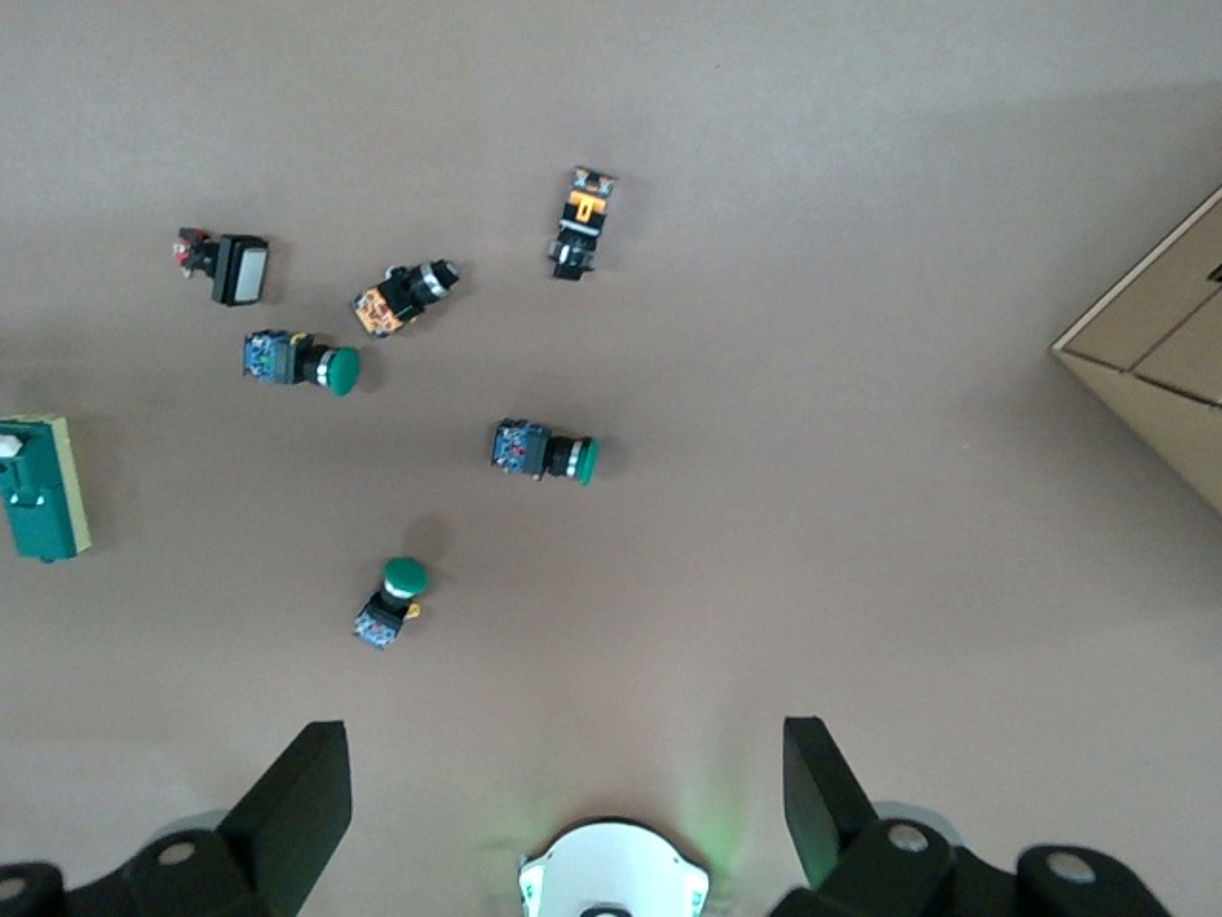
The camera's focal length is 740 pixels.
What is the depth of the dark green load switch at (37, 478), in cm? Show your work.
Actual span ~ 12.2 cm
Edge pixels: (25, 417), (54, 560)
Apparent span = sqrt((54 - 25)**2 + (560 - 417)**2) = 146 px
Distance = focal length * actual span / apparent span = 740 * 12.2 / 146 = 61.8 cm
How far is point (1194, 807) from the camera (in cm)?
68.2
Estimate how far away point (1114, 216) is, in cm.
51.3
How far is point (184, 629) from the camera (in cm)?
67.4
